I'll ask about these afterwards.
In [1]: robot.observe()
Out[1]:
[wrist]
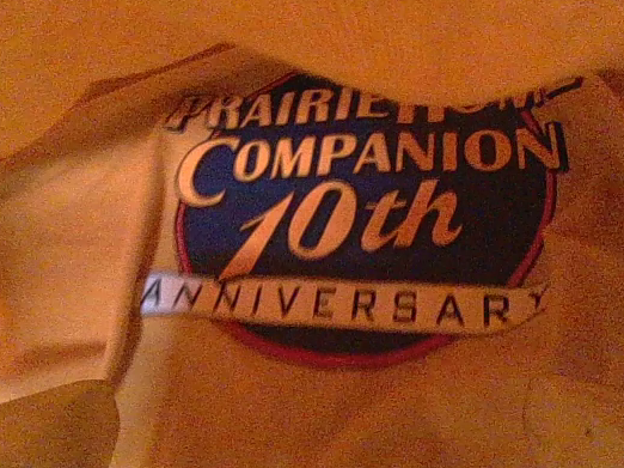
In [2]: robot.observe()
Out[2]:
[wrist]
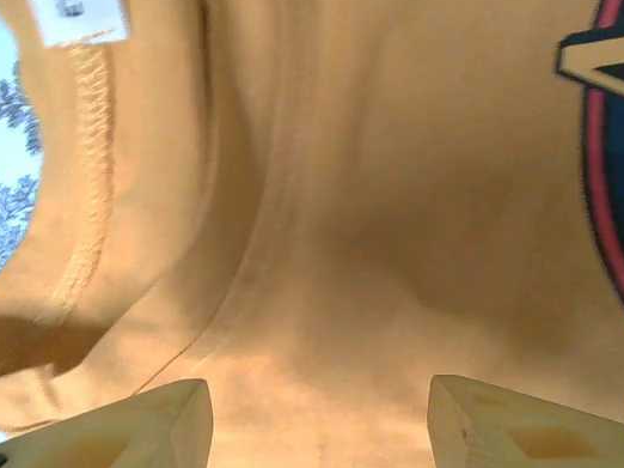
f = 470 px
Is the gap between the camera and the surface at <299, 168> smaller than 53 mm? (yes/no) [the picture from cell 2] No.
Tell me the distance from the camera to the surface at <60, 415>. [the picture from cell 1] 77 mm.
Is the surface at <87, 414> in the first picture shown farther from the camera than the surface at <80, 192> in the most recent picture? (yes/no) No.
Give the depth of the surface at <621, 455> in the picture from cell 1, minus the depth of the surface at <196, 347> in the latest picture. -54 mm.
